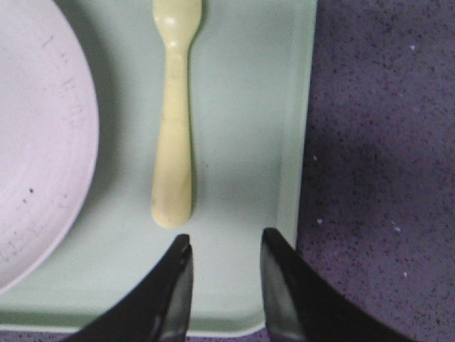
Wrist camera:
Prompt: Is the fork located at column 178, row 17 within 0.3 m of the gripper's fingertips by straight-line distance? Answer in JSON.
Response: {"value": true}

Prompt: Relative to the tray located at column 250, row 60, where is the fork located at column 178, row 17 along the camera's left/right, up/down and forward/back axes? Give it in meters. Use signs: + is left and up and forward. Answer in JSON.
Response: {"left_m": 0.041, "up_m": 0.020, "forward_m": -0.010}

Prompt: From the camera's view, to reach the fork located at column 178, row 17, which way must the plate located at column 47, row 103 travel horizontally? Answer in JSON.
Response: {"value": "right"}

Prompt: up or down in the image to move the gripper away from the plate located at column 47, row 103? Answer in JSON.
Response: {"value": "down"}

